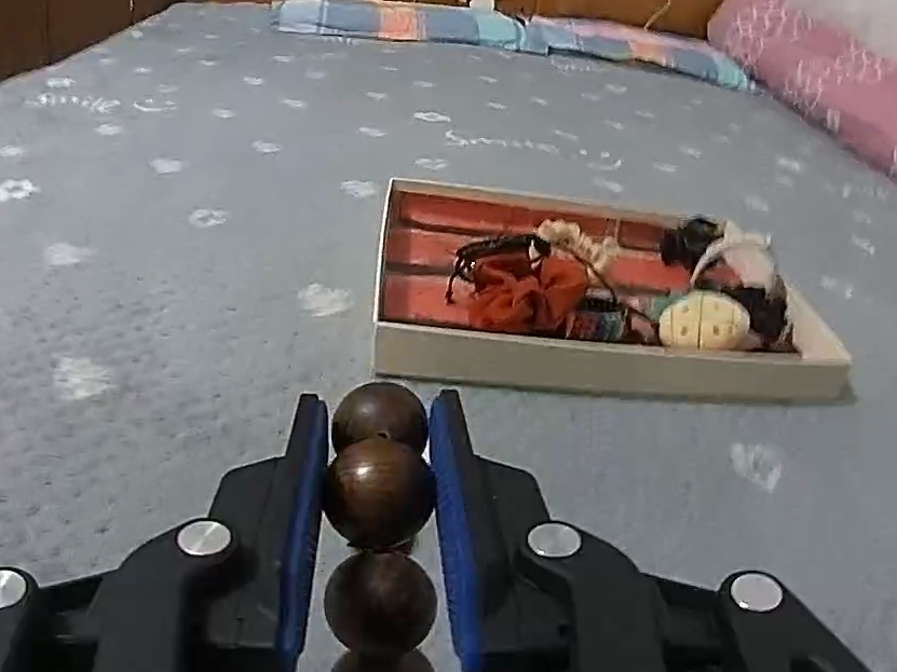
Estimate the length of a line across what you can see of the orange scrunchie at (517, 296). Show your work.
Physical size ≈ 7.0 cm
Edge pixels: (474, 290), (582, 296)
Size in the image = √((582 - 474)² + (296 - 290)²) = 108 px
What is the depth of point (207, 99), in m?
0.918
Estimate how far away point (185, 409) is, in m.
0.340
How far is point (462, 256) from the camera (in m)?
0.450
